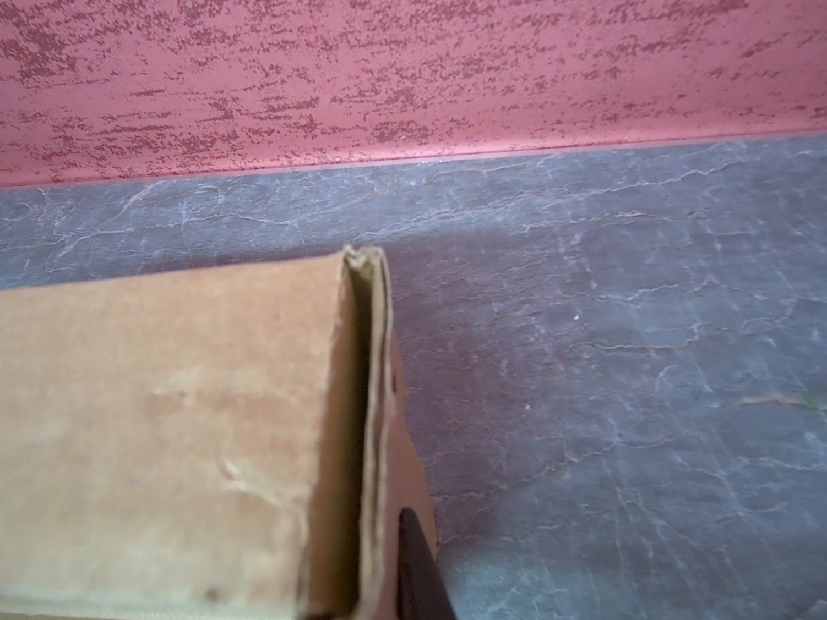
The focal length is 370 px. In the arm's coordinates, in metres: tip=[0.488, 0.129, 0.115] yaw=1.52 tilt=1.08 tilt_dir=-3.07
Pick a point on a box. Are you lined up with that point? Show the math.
Box: pixel (137, 466)
Going straight down, the gripper lands at: (423, 564)
Error right in the image ~ -0.040 m
Error up in the image ~ 0.006 m
Image right, in the arm's axes = (cos(yaw), sin(yaw)) = (cos(1.52), sin(1.52)) = (0.051, 0.999)
Image up, in the arm's axes = (-sin(yaw), cos(yaw)) = (-0.999, 0.051)
Move = error right * image right + error up * image up = -0.040 * (0.051, 0.999) + 0.006 * (-0.999, 0.051) = (-0.008, -0.040) m
Goal = tip + move = (0.488, 0.129) + (-0.008, -0.040) = (0.480, 0.089) m
Length of the move = sqrt((-0.008)**2 + (-0.040)**2) = 0.041 m
Lined up (within 0.02 m)? 0.041 >= 0.02, so no
